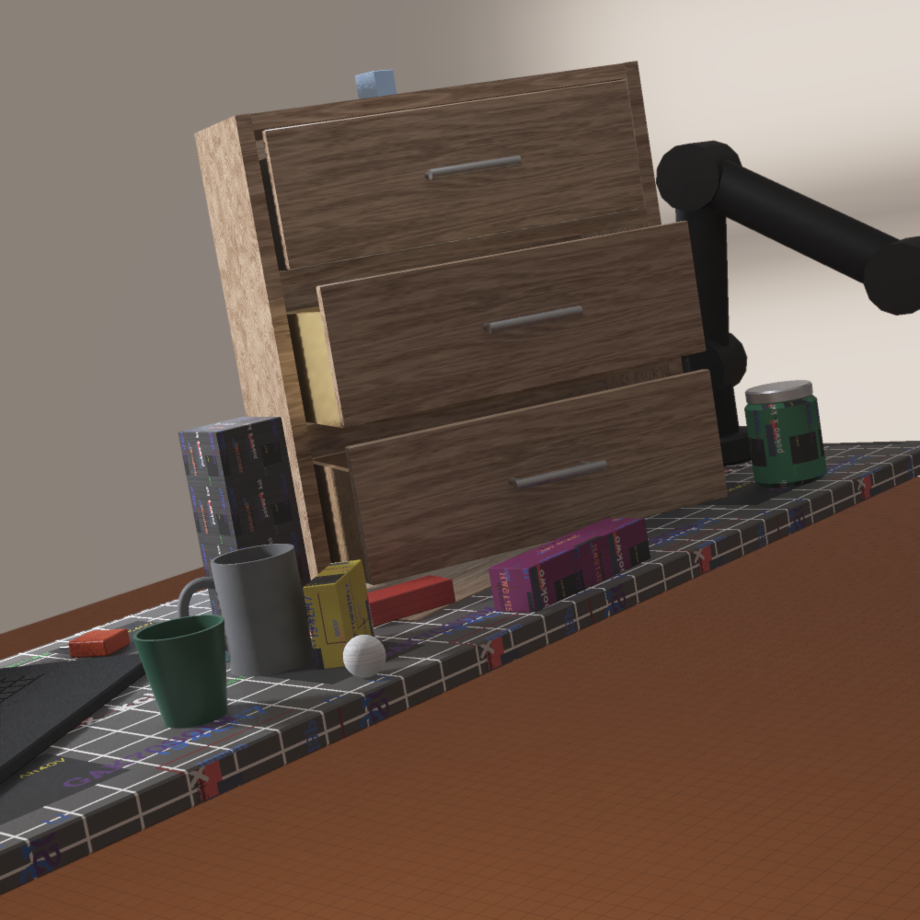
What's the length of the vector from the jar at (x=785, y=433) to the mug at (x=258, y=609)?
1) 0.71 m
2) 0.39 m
1) 0.71 m

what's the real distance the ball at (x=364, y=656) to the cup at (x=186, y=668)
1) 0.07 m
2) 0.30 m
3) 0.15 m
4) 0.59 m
3) 0.15 m

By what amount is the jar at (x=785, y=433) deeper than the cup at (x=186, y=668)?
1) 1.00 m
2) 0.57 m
2) 0.57 m

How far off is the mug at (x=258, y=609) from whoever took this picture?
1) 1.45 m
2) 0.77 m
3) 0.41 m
1) 1.45 m

